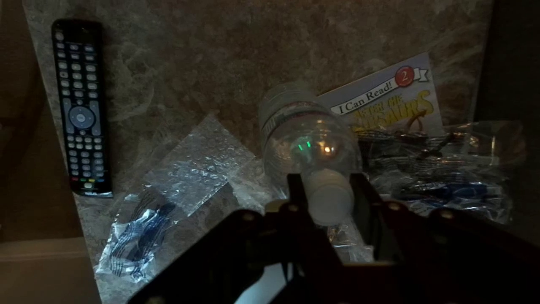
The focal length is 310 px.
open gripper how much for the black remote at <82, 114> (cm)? approx. 4.8 cm
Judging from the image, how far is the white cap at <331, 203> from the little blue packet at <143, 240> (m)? approx. 0.331 m
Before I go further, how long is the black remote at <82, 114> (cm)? approx. 20.9 cm
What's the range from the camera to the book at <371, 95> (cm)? approx. 39.7 cm
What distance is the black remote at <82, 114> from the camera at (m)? approx. 0.360 m
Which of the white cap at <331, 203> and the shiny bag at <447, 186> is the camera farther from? the shiny bag
